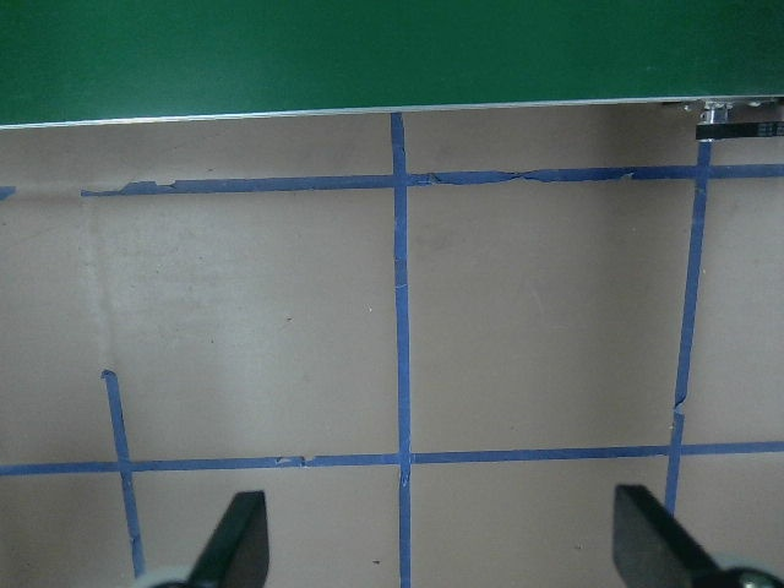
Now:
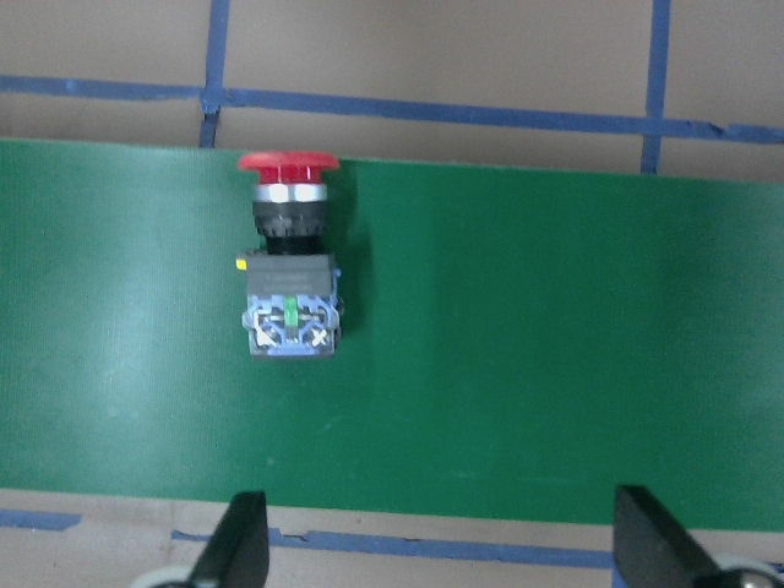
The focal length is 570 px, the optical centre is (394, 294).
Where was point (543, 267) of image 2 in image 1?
out of view
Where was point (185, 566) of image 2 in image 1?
[96, 218]
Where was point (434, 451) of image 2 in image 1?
[219, 74]
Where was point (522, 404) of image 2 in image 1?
[275, 35]
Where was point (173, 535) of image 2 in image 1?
[83, 197]
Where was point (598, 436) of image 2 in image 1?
[329, 52]
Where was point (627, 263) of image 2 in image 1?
out of view
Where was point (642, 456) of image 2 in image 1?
[360, 63]
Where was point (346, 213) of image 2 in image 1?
out of view
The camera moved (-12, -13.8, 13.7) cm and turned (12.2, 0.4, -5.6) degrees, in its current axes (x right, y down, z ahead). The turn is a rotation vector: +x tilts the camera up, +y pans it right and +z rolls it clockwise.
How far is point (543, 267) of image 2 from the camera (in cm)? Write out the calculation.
Match in image 1: out of view, so can't triangulate
Depth ~ 24.6 cm
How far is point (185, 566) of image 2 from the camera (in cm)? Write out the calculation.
Match in image 1: (96, 218)
Lens distortion: small
Without the rotation = (96, 218) rotated by (-12.2, -0.4, 5.6) degrees = (97, 311)
Parallax in y = 311 - 566 = -255 px
Pixels from centre = 311 - 294 = 17 px
Depth = (focal length * move down - pixels from centre * move ahead) / parallax = (570 * (-13.8) - 17 * 13.7) / (-255) = (-7866 - 232.9) / (-255) = -8098.9 / (-255) = 31.8 cm
